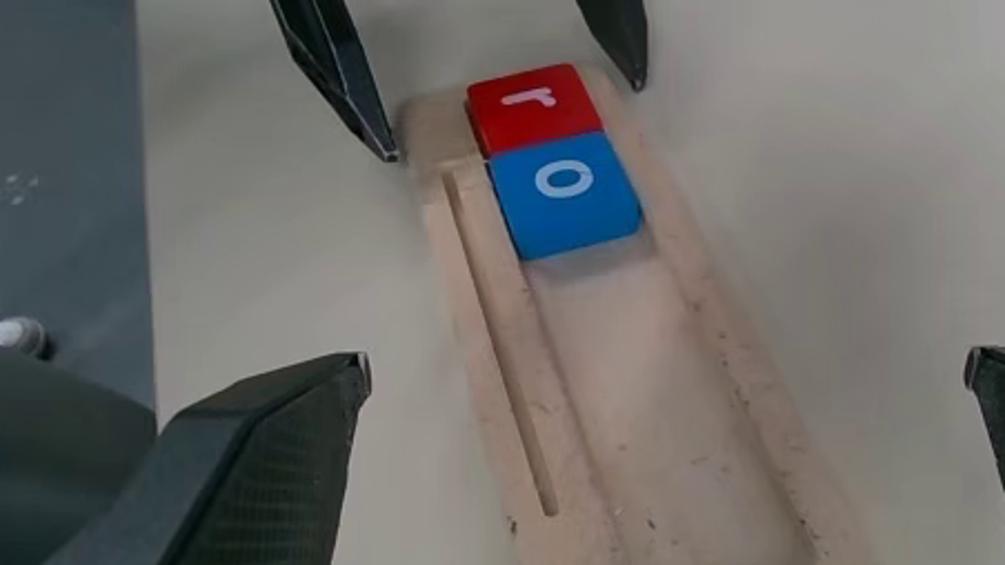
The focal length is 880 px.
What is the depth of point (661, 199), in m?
0.228
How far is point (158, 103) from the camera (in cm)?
27.2
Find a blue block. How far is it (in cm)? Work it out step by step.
Position in the image: (565, 194)
Endpoints: (502, 210), (627, 178)
Size in the image = √((627 - 502)² + (210 - 178)²) = 129 px
Physical size ≈ 3.3 cm
Depth = focal length × physical size / size in the image = 880 × 3.3 / 129 = 22.5 cm
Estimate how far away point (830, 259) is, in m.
0.213
